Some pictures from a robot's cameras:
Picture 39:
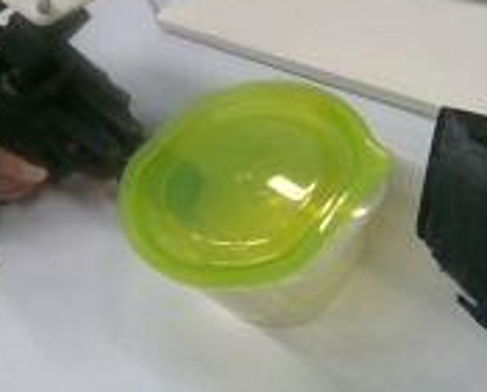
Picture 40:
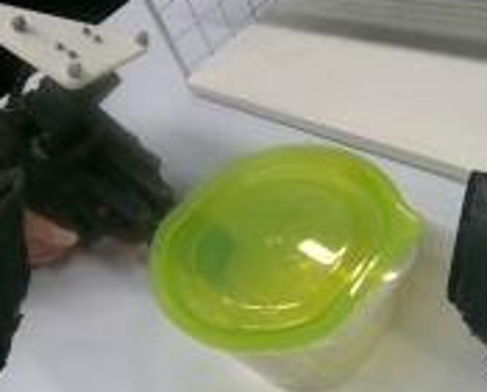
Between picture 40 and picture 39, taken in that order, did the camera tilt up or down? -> down
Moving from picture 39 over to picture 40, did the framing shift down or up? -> up
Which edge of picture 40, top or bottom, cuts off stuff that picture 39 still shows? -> bottom
